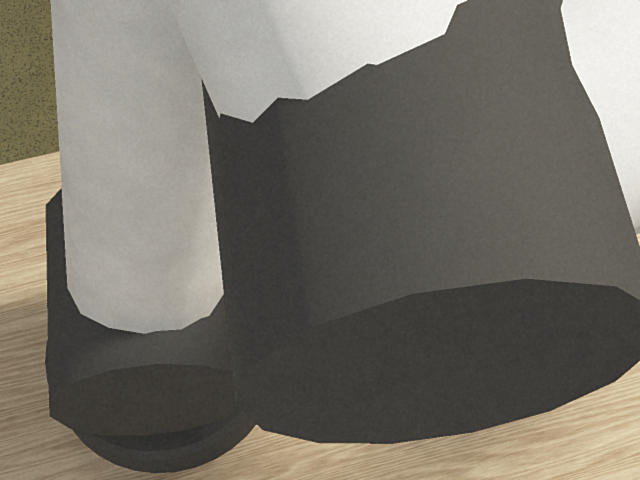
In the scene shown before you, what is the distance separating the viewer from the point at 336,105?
242 millimetres

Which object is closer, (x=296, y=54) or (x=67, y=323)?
(x=296, y=54)

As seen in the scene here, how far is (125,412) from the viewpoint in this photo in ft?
1.84

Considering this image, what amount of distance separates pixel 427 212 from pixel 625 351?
0.07 m

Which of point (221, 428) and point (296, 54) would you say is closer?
point (296, 54)

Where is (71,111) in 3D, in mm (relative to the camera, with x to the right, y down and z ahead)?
(-90, -46, 384)

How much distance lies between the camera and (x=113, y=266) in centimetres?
46.1

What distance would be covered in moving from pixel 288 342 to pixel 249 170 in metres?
0.05

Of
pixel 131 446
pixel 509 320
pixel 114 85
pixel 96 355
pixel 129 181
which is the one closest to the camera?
pixel 509 320

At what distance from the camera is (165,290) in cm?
47.9

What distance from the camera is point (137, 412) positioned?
56.3 centimetres

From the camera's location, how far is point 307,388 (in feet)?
0.84

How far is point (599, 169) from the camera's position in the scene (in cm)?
25.1

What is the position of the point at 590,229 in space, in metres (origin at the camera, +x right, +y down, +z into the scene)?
(0.059, -0.002, 0.232)

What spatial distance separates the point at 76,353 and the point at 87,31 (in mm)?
224

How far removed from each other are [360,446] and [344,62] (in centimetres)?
42.5

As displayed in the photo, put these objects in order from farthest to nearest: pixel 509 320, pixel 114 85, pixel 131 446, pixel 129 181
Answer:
pixel 131 446, pixel 129 181, pixel 114 85, pixel 509 320

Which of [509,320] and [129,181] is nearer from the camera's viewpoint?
[509,320]

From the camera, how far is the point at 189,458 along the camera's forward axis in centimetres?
60.9

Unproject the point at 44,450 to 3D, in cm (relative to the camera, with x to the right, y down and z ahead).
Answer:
(-16.5, 12.6, 63.6)

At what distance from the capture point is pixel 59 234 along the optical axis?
1.835 feet

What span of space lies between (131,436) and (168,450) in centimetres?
2.3

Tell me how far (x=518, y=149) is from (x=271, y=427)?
99mm
